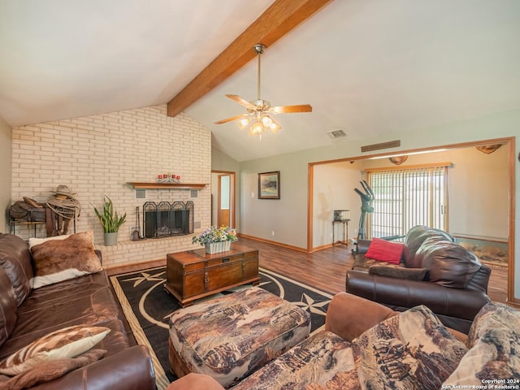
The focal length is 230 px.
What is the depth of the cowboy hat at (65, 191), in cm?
378.1
